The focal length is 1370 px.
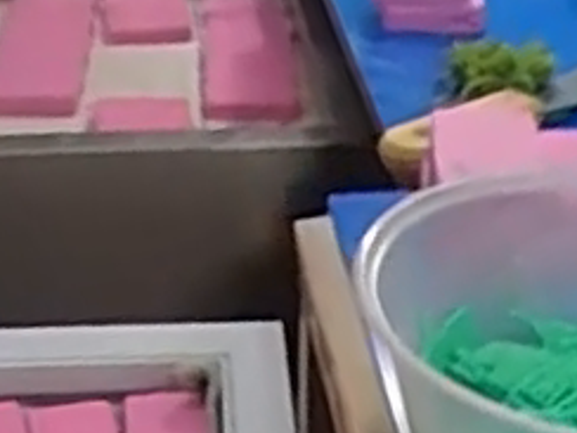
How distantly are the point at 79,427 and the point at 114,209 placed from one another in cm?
17.7

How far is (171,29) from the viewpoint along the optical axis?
114.9 cm

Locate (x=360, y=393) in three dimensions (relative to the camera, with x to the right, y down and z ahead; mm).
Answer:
(28, 69, 533)

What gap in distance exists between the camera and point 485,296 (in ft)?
1.696

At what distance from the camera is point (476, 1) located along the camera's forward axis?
853 millimetres

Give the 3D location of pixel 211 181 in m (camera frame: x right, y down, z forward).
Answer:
(-0.051, -0.023, 0.905)

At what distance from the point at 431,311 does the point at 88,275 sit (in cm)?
46.4

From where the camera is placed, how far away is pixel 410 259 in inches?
19.44

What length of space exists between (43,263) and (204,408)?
8.06 inches

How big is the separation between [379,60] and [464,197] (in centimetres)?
35.4

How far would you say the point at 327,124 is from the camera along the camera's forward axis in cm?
93.3

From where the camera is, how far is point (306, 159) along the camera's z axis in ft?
2.982

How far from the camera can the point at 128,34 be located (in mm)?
1146

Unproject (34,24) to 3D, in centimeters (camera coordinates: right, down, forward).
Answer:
(-22.4, -16.9, 121.0)

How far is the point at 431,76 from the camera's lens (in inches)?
31.04

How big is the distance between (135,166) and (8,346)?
6.30 inches

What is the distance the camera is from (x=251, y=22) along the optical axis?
1.177 metres
